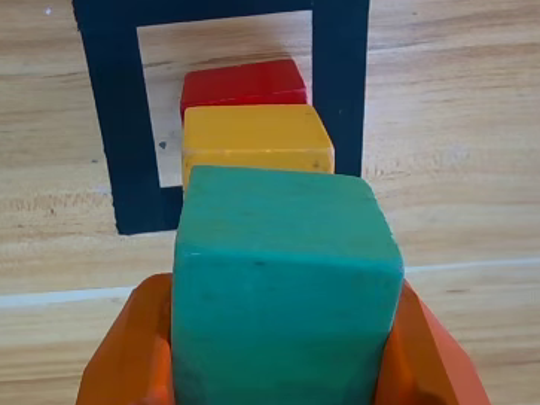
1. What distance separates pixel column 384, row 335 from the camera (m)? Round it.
That's 0.11 m.
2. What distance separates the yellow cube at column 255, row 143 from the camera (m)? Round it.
That's 0.15 m.
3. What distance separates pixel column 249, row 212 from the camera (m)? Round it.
That's 0.11 m.
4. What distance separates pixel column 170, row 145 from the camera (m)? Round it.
That's 0.23 m.
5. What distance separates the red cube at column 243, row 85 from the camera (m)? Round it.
That's 0.20 m.
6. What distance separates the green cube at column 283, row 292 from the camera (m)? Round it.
That's 0.10 m.
